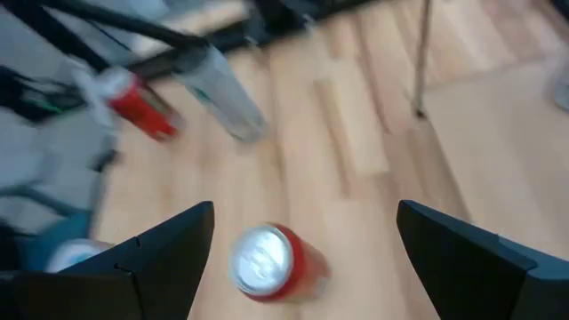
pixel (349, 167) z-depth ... 14.7 inches.
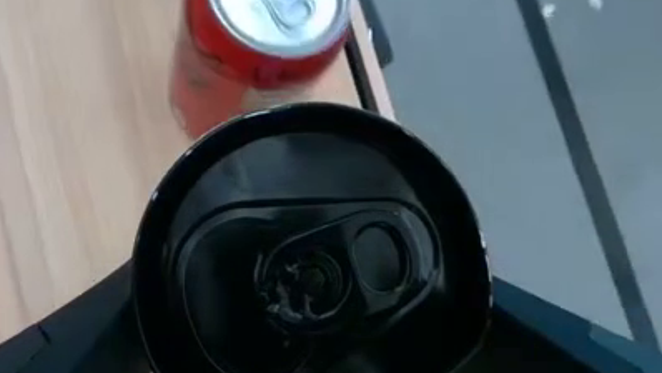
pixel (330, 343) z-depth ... 3.2 inches.
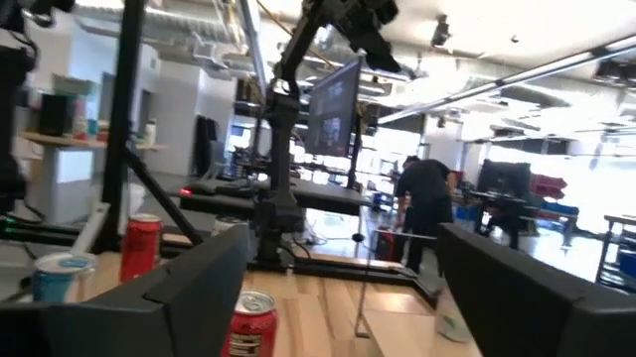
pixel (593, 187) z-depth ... 170.1 inches.
